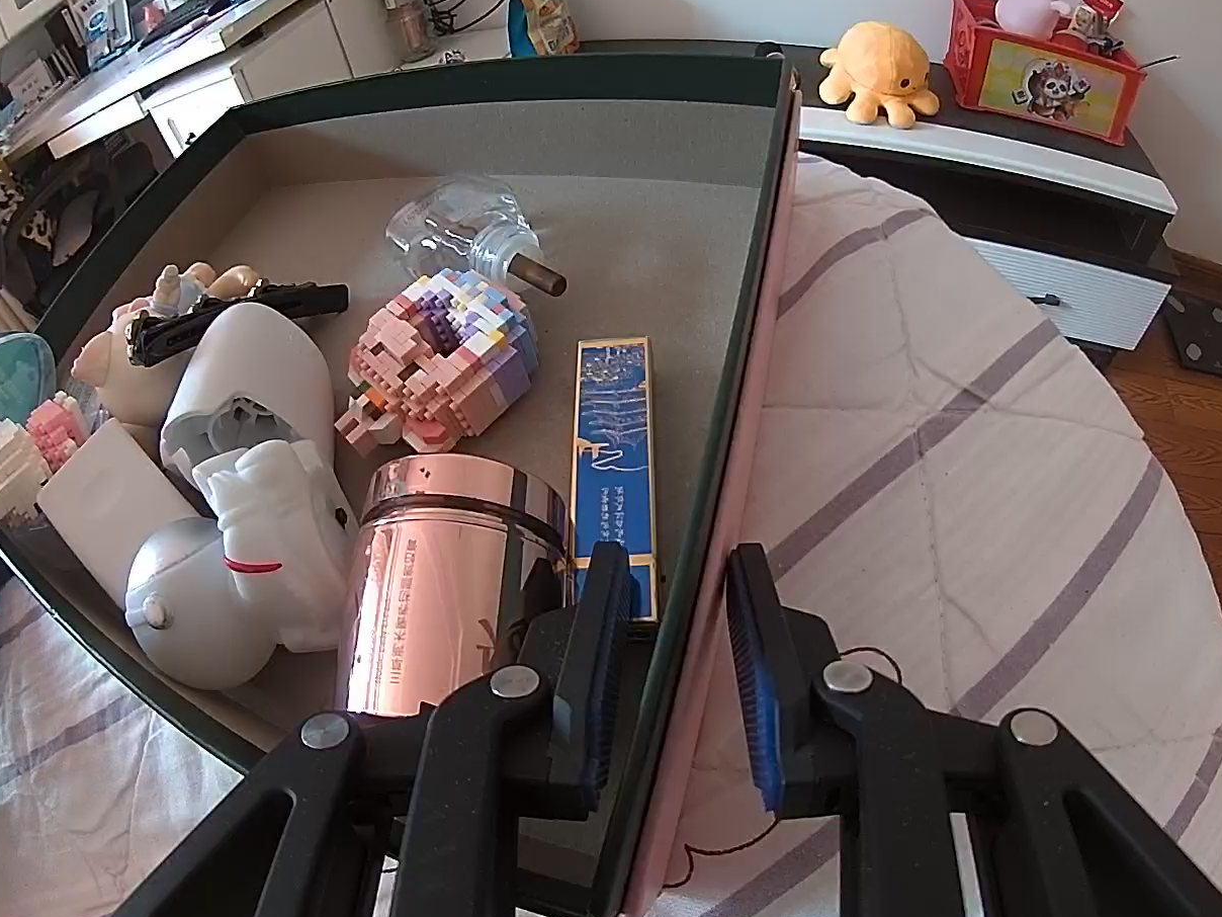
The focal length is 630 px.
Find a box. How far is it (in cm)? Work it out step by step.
Pixel: (611, 476)
Opposite edges: (571, 482), (652, 478)
Apparent span = √((652 − 571)² + (482 − 478)²) = 81 px
Physical span ≈ 1.9 cm
Depth = focal length × physical span ÷ apparent span = 630 × 1.9 ÷ 81 = 14.8 cm
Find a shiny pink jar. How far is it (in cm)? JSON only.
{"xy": [454, 530], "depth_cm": 11.0}
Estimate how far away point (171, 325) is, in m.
0.142
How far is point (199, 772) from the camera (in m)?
0.115
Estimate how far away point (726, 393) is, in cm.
11.4
